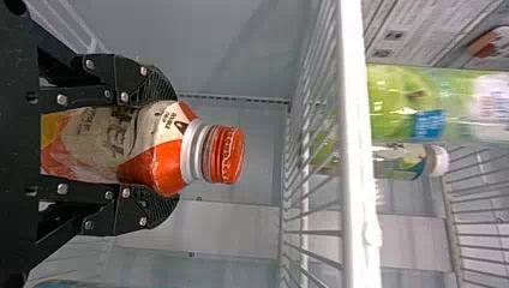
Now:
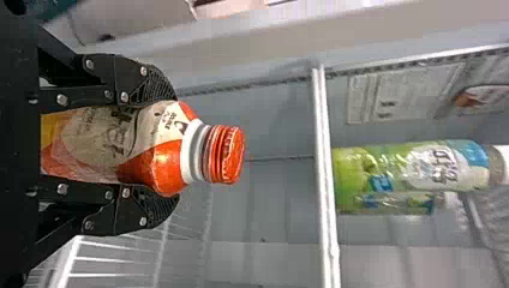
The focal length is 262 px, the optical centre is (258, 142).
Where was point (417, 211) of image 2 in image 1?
[402, 176]
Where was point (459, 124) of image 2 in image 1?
hidden
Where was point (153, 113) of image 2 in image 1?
moved
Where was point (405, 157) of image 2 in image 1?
[472, 89]
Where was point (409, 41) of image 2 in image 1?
out of view
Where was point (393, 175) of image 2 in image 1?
[449, 114]
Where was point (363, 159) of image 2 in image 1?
[406, 80]
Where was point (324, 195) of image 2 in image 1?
[355, 130]
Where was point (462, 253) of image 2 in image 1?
[418, 223]
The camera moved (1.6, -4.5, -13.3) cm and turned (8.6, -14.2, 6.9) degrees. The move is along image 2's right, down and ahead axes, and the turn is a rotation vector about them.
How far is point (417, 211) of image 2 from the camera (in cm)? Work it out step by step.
In image 1: (402, 176)
Lens distortion: small
Without the rotation = (402, 176) rotated by (-8.6, 14.2, -6.9) degrees = (516, 202)
Disparity in x = 516 - 417 = 99 px
Pixels from centre = 516 - 258 = 258 px
Depth = (focal length * move right - pixels from centre * move ahead) / disparity = (262 * 1.6 - 258 * (-13.3)) / 99 = (419.2 - (-3431.4)) / 99 = 3850.6 / 99 = 38.9 cm
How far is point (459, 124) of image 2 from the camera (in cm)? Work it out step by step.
In image 1: hidden, so can't triangulate
Depth by eye ~ 44.2 cm
